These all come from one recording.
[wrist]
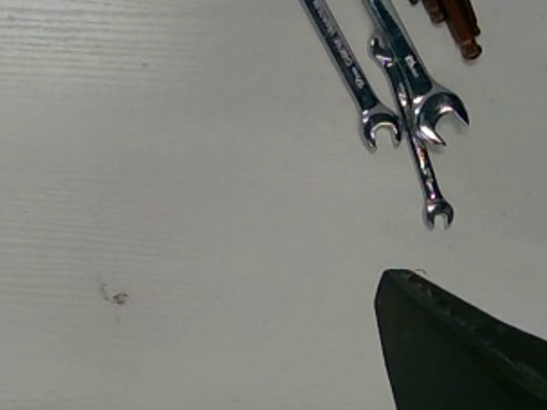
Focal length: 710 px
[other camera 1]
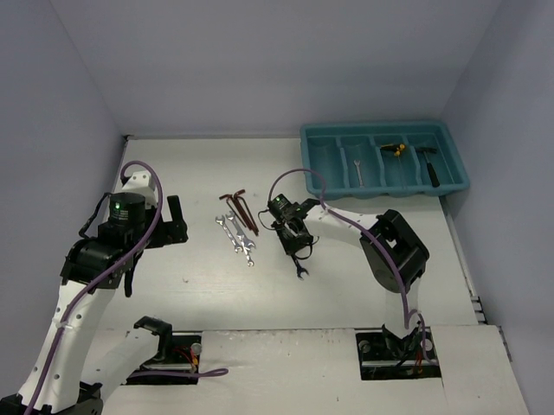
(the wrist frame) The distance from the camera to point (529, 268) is 44 cm.
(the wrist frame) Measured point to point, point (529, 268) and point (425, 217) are 7 cm apart.
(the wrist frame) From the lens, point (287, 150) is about 40 cm away.
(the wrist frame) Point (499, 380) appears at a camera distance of 9 cm.
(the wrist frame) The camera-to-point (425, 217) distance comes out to 42 cm.
